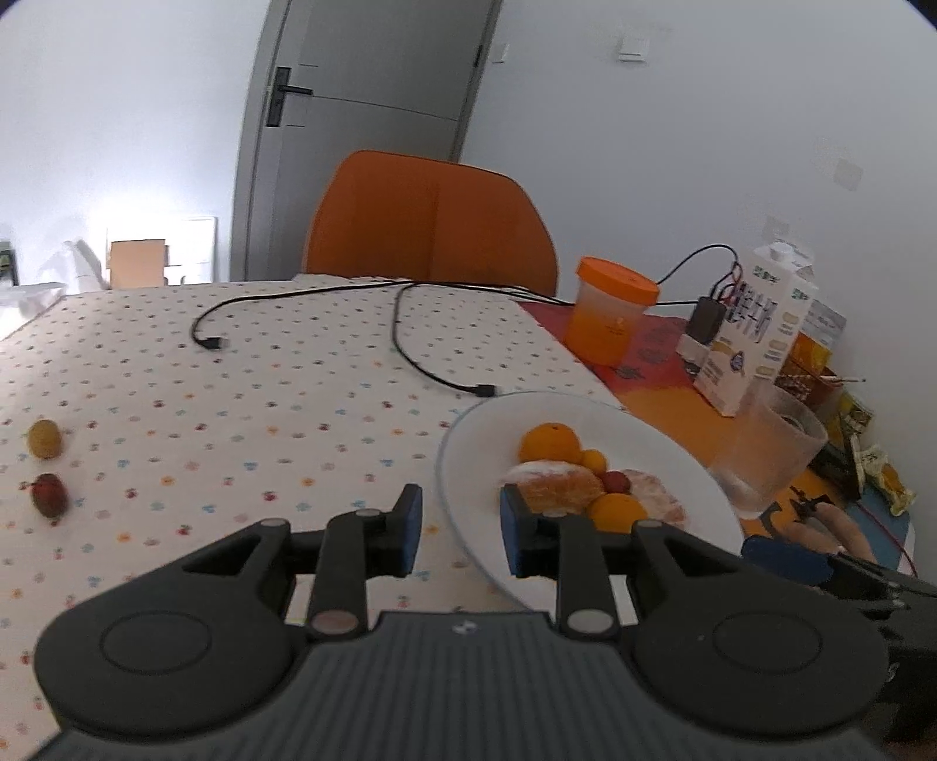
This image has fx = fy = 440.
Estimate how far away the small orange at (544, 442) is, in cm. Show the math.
True size ≈ 4.1 cm
Endpoints: (520, 442), (580, 443)
Apparent size = √((580 − 520)² + (443 − 442)²) = 60 px
Depth = focal length × true size / apparent size = 440 × 4.1 / 60 = 30.1 cm
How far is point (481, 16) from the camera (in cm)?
129.2
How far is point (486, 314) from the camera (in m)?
0.540
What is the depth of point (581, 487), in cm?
25.4
